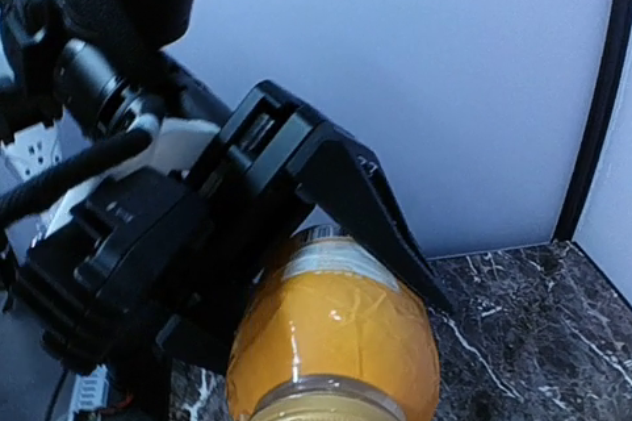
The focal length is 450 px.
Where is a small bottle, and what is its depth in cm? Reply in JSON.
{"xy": [331, 379], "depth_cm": 9.5}
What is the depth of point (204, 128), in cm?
14.2
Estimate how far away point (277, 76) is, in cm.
55.0
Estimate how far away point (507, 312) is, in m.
0.620
